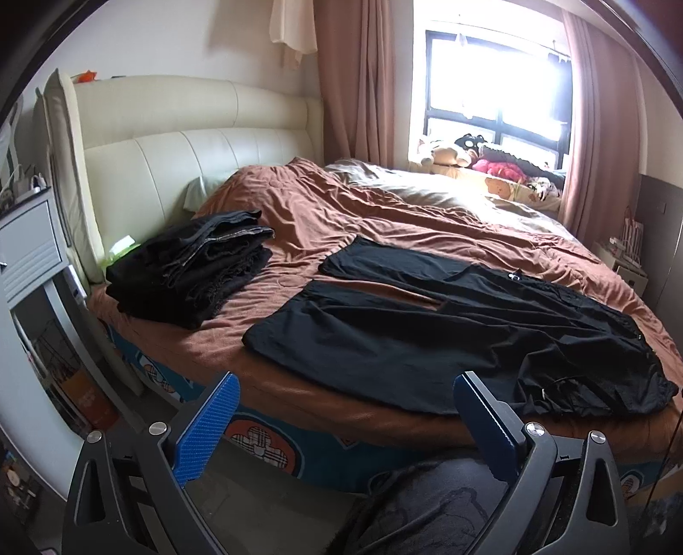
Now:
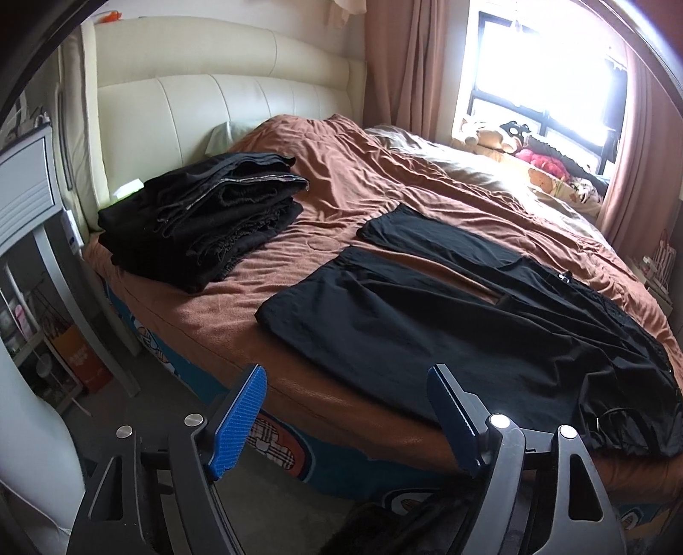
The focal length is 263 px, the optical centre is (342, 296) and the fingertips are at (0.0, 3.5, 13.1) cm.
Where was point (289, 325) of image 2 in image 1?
[267, 344]
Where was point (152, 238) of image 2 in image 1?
[158, 289]
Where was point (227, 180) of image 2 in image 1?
[210, 239]
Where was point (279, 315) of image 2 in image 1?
[259, 338]
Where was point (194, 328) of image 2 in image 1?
[197, 355]
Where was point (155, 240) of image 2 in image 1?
[161, 290]
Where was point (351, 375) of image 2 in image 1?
[313, 373]
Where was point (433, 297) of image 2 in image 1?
[380, 312]
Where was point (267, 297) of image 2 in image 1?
[250, 326]
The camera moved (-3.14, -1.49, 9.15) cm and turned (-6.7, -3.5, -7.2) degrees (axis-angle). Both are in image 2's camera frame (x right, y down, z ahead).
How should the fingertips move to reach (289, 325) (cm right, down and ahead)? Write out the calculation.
Same point in image 1: (267, 344)
Lens distortion: too large to triangulate
Estimated depth ≈ 24.8 cm
Right of the camera = (x − centre x) × depth ÷ focal length = (289 − 342) × 24.8 ÷ 263 = -5.0 cm
Down from the camera = (y − centre y) × depth ÷ focal length = (325 − 296) × 24.8 ÷ 263 = 2.7 cm
From the fingertips = (right, down, depth) − fingertips = (-5.0, 2.7, 24.8) − (0.0, 3.5, 13.1) = (-5.0, -0.8, 11.7) cm
Between the fingers? no
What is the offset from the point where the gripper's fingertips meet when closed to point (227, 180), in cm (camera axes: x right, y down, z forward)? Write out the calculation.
Same point in image 1: (210, 239)
Lens distortion: too large to triangulate
Estimated depth ≈ 27.8 cm
Right of the camera ≈ -14.1 cm
Down from the camera ≈ -14.3 cm
From the fingertips = (right, down, depth) − fingertips = (-14.1, -14.3, 27.8) − (0.0, 3.5, 13.1) = (-14.1, -17.8, 14.7) cm
Between the fingers? no
